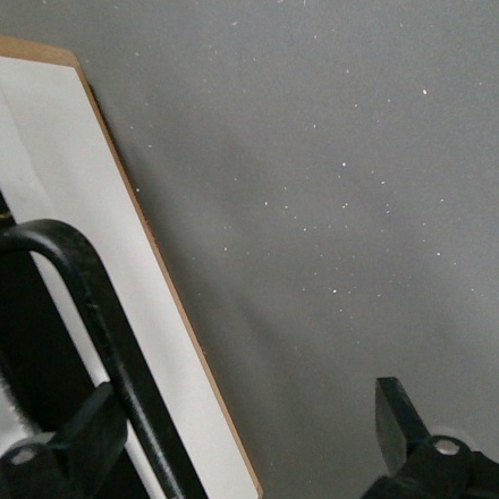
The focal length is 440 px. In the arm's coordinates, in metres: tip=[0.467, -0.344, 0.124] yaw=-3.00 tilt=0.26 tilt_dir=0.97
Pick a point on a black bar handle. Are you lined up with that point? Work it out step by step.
Black bar handle: pixel (86, 295)
Going straight down, the gripper lands at: (301, 281)
Offset right in the picture ≈ -0.040 m
Offset up in the picture ≈ 0.057 m, ignoring height (the point only appears below the landing spot because of the viewpoint)
Picture right, in the arm's axes = (cos(yaw), sin(yaw)) = (cos(-3.00), sin(-3.00)) = (-0.990, -0.141)
Picture up, in the arm's axes = (-sin(yaw), cos(yaw)) = (0.141, -0.990)
Move = offset right × picture right + offset up × picture up = -0.040 × (-0.990, -0.141) + 0.057 × (0.141, -0.990) = (0.048, -0.051) m
Goal = tip + move = (0.467, -0.344) + (0.048, -0.051) = (0.515, -0.395) m
Distance to move = √(0.048² + (-0.051)²) = 0.070 m
Lined up (within 0.02 m)? 0.070 ≥ 0.02, so no
